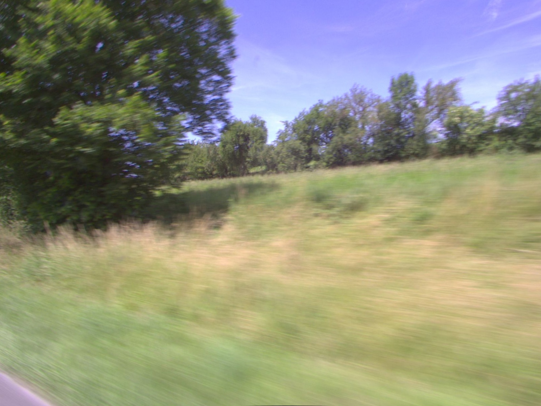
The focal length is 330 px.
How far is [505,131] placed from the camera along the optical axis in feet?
76.2

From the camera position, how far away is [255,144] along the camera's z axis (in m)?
41.3

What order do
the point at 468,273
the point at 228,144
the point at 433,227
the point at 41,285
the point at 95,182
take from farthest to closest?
the point at 228,144 > the point at 95,182 > the point at 41,285 > the point at 433,227 > the point at 468,273

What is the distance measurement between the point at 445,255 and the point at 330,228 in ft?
11.4

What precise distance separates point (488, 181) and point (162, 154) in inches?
310

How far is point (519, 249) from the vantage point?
591 cm

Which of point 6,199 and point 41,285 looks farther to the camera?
point 6,199

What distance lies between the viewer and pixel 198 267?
212 inches

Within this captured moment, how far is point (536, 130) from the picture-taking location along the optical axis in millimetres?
19579

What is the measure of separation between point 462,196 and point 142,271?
6.73 metres

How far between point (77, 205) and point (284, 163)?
24.9 m

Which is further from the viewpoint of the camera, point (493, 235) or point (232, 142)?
point (232, 142)

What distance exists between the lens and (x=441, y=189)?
27.1 ft

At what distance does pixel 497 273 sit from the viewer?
16.2 ft

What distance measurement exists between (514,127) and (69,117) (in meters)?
26.6

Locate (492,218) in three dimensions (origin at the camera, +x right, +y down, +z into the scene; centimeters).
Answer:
(432, 29, 624)

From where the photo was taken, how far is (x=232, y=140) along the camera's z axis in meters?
41.7

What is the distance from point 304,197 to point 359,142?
72.3ft

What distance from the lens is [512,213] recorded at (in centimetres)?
640

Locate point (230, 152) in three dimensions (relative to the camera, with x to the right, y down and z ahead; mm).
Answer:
(-4891, -5996, 41334)

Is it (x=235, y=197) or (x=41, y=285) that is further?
(x=235, y=197)

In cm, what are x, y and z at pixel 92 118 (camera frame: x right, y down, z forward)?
(-421, -192, 815)

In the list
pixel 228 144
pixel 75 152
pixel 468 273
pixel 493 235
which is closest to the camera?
pixel 468 273
